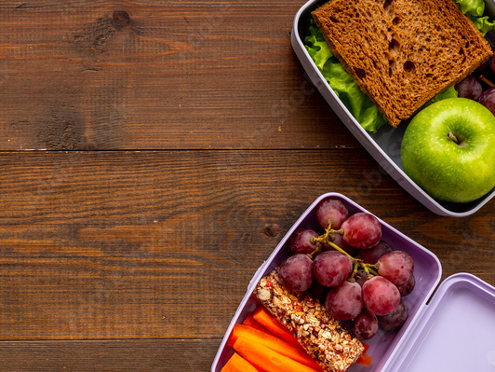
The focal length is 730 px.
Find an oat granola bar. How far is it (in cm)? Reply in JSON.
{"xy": [311, 325], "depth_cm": 50.5}
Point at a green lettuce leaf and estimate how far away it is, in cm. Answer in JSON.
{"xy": [342, 82], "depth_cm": 53.0}
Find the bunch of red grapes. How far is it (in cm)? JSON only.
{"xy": [351, 270], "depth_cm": 50.7}
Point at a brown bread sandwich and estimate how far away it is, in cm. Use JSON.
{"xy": [402, 35], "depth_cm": 52.8}
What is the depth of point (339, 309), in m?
0.50
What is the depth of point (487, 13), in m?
0.53
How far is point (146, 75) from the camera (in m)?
0.56
